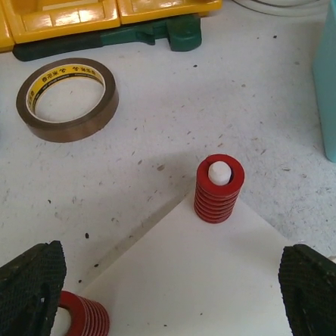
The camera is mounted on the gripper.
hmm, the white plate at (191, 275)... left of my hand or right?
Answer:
right
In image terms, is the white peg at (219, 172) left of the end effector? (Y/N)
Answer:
N
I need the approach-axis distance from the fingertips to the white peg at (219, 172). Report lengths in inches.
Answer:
around 3.4 inches
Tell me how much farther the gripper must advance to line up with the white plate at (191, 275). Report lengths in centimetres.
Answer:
around 8.3 centimetres
